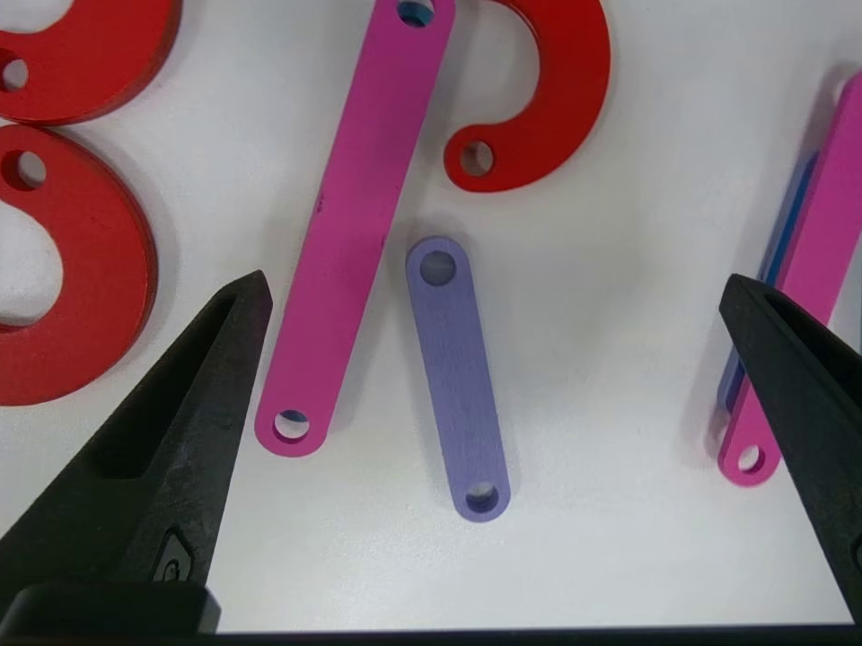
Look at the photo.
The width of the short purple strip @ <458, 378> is 18 millimeters.
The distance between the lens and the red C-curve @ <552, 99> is 156 millimeters.
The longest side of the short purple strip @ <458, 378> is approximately 87 millimeters.
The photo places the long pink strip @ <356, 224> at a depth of 153 millimeters.
